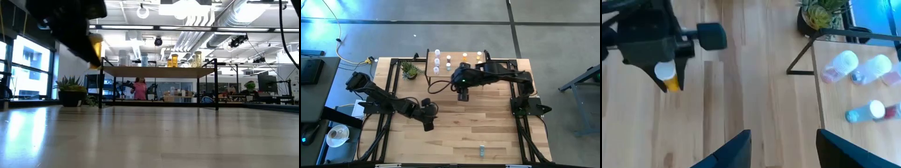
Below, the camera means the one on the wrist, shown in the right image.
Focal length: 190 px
For the fingers to line up with the bottles located at 872,69, the hand should shift one hundred fifty-eight millimetres right.
Measured along the approach axis, the fingertips are short of the bottles located at 872,69 by two hundred ten millimetres.
In the wrist view, the vertical jog that puts the tool tip in line with the bottles located at 872,69 is three millimetres up.
